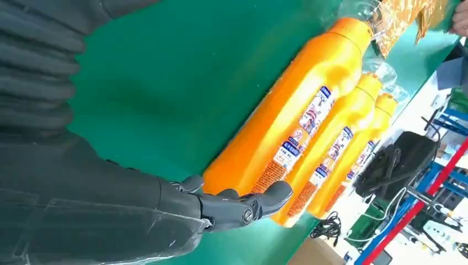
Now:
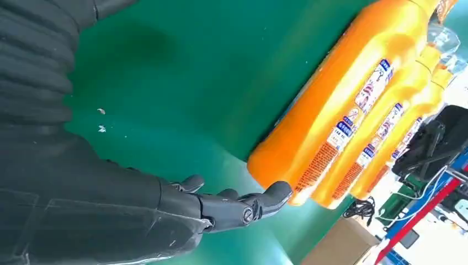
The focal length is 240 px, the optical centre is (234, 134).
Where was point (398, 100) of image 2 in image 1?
[346, 124]
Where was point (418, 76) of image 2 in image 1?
[363, 103]
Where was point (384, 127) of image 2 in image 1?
[334, 149]
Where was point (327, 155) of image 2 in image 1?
[274, 173]
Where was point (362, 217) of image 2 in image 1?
[328, 238]
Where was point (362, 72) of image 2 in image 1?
[305, 97]
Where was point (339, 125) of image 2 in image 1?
[284, 145]
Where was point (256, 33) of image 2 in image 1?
[205, 58]
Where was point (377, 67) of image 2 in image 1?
[318, 93]
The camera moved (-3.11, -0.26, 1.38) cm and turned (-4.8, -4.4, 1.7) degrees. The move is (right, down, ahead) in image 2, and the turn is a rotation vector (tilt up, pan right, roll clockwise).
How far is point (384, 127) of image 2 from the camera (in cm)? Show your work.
In image 1: (334, 149)
Lens distortion: small
Corrected for the turn = (334, 149) rotated by (4.8, 4.4, -1.7) degrees = (356, 126)
Disparity in x = 356 - 384 = -28 px
Pixels from centre = 356 - 234 = 122 px
Depth = (focal length * move right - pixels from centre * move ahead) / disparity = (240 * (-3.11) - 122 * 1.38) / (-28) = (-746.4 - 168.36) / (-28) = -914.76 / (-28) = 32.7 cm
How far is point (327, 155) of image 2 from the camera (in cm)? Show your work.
In image 1: (274, 173)
Lens distortion: small
Corrected for the turn = (274, 173) rotated by (4.8, 4.4, -1.7) degrees = (294, 152)
Disparity in x = 294 - 327 = -33 px
Pixels from centre = 294 - 234 = 60 px
Depth = (focal length * move right - pixels from centre * move ahead) / disparity = (240 * (-3.11) - 60 * 1.38) / (-33) = (-746.4 - 82.8) / (-33) = -829.2 / (-33) = 25.1 cm
